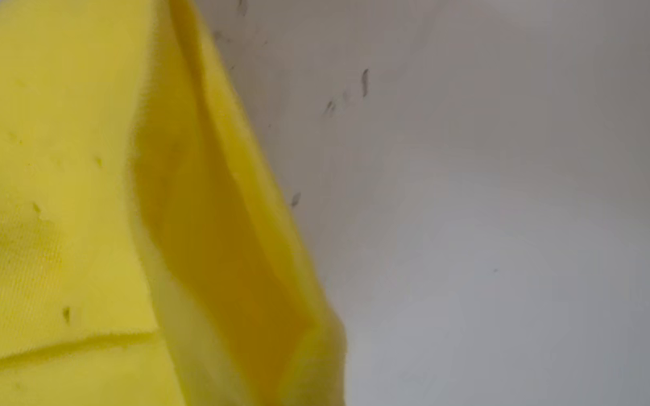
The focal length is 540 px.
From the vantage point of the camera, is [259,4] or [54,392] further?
[259,4]

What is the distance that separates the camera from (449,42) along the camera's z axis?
0.289 metres

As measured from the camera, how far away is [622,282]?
1.082 feet

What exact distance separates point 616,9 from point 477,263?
17.1 centimetres

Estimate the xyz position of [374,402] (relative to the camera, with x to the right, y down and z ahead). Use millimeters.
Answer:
(23, 89, 273)

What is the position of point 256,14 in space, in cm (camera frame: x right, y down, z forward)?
(-3.3, -8.5, 25.0)

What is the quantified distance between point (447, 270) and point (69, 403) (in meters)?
0.184

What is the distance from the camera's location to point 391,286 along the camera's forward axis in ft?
0.907

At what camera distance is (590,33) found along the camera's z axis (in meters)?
0.323

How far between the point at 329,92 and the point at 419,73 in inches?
2.02

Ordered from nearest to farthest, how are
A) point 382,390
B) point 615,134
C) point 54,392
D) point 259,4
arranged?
point 54,392 < point 259,4 < point 382,390 < point 615,134

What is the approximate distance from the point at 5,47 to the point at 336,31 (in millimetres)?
148

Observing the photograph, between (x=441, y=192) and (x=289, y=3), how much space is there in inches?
4.67

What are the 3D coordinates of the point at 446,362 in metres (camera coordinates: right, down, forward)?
(0.061, 0.074, 0.288)

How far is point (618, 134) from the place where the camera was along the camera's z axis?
0.330m

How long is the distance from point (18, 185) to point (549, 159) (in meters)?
0.268

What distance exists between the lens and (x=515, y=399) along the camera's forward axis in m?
0.303

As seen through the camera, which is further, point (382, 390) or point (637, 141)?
point (637, 141)

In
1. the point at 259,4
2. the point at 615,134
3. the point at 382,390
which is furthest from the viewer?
the point at 615,134

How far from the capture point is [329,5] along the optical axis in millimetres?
263

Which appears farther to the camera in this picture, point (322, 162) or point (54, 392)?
point (322, 162)

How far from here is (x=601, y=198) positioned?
325 mm

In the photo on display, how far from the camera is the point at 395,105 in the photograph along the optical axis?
277 mm
